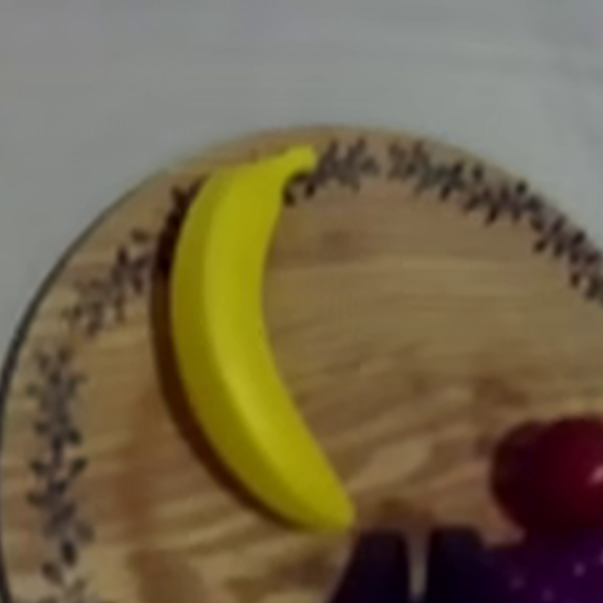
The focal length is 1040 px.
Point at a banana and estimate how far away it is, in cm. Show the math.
Position in the image: (238, 393)
Opposite edges: (236, 167), (271, 507)
Apparent size = √((271 − 236)² + (507 − 167)²) = 342 px
Real size ≈ 13.1 cm
Depth = focal length × real size / apparent size = 1040 × 13.1 / 342 = 39.8 cm
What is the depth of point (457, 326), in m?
0.465
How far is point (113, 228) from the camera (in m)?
0.391
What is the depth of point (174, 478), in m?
0.392
